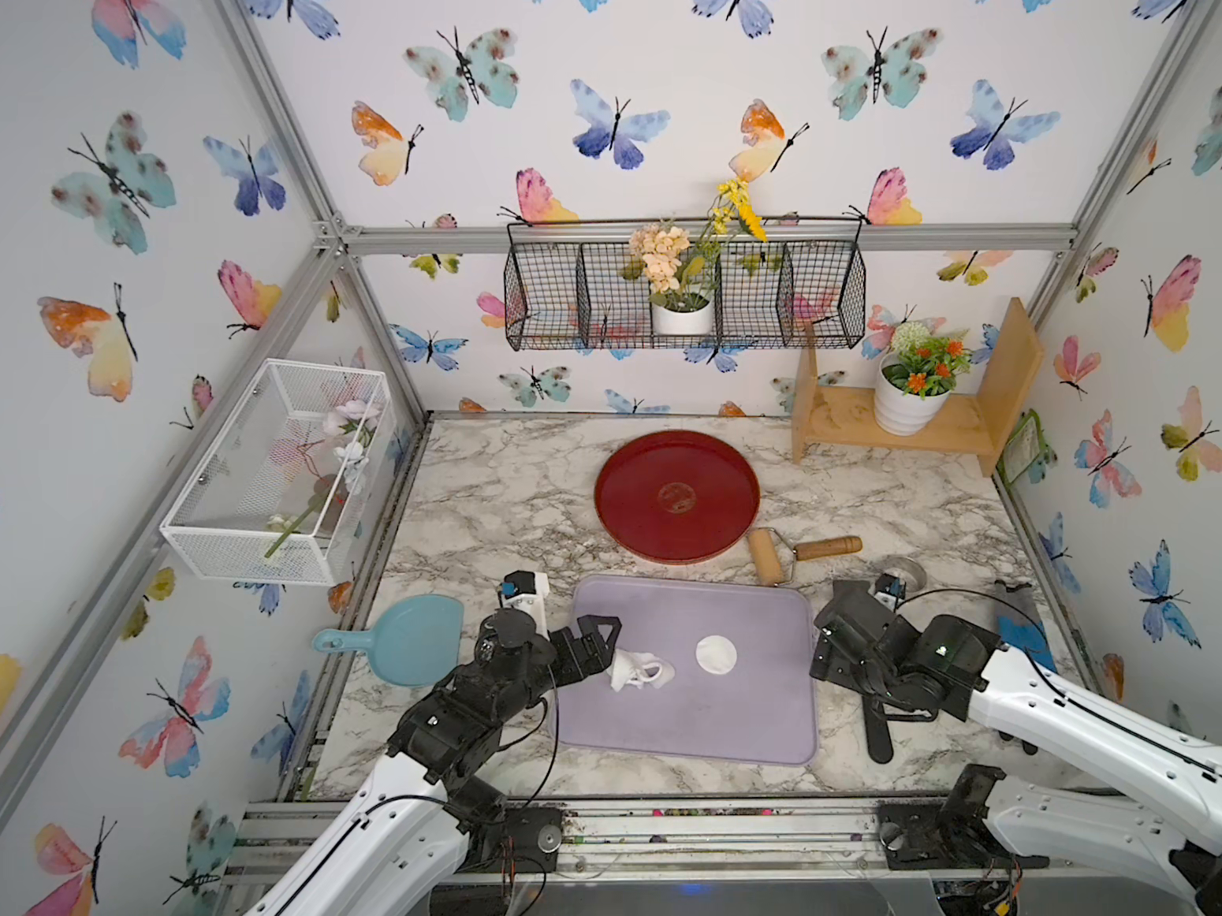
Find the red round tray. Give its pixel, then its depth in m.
(674, 496), 1.105 m
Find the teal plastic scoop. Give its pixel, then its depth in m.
(410, 641), 0.921 m
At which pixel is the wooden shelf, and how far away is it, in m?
(845, 418), 1.130 m
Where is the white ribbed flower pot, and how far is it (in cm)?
(898, 413), 105.9 cm
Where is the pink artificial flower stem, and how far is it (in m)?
(352, 459), 0.717 m
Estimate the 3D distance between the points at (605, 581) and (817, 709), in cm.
38.3
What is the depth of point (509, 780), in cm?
81.1
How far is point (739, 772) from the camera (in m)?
0.809
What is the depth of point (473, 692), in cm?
59.7
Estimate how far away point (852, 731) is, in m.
0.845
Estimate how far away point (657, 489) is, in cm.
111.1
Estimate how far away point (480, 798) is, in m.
0.663
